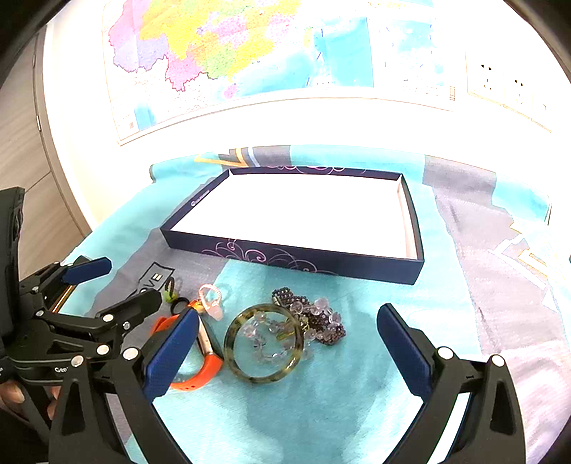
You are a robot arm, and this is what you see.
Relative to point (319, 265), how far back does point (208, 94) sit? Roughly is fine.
7 in
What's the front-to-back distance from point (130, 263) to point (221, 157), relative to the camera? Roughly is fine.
8 in
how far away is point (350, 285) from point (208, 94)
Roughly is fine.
18 in
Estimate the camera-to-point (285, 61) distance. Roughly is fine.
11 in
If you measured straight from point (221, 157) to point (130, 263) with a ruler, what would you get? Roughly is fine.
12 in
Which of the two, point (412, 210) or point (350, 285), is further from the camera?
point (412, 210)
